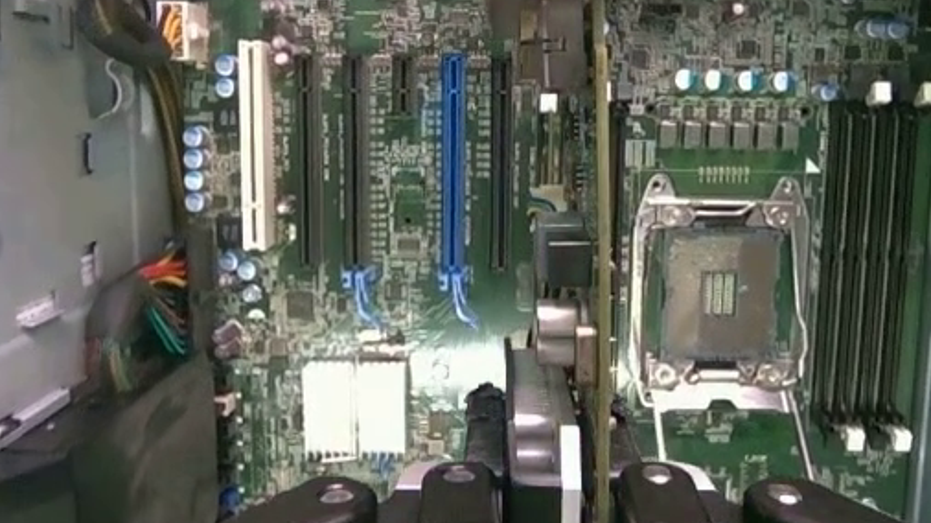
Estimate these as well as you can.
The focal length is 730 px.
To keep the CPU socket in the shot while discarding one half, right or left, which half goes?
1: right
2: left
2
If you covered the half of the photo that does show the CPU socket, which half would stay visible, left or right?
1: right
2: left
2
